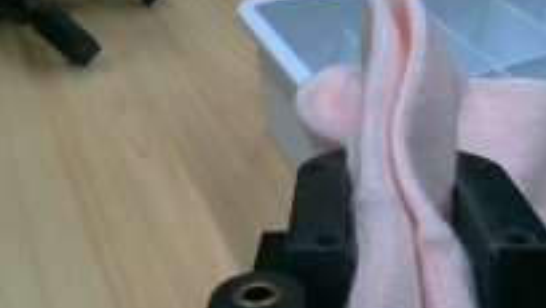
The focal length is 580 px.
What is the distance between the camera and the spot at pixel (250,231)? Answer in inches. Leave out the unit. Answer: 11.9
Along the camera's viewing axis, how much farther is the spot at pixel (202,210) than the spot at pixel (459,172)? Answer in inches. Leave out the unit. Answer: 8.7
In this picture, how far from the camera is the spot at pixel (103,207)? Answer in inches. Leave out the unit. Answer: 12.5
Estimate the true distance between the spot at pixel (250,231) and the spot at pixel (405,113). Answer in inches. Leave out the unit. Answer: 8.6
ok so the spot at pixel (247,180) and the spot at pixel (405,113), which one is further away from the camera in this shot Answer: spot at pixel (247,180)
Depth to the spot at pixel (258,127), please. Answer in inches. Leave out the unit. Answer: 14.4
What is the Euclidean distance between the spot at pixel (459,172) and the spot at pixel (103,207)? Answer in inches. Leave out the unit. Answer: 10.0
